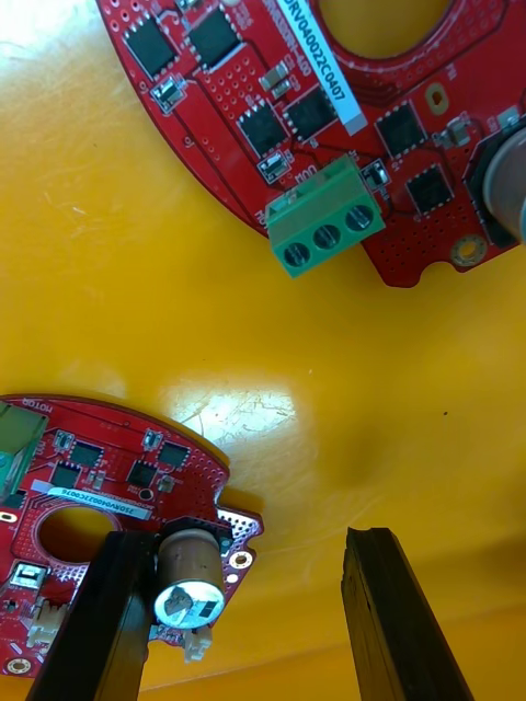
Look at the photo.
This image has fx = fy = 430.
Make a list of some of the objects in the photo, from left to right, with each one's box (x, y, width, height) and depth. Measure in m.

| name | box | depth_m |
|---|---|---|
| red circuit board | [0, 397, 263, 280] | 0.101 |
| red circuit board | [98, 0, 428, 287] | 0.061 |

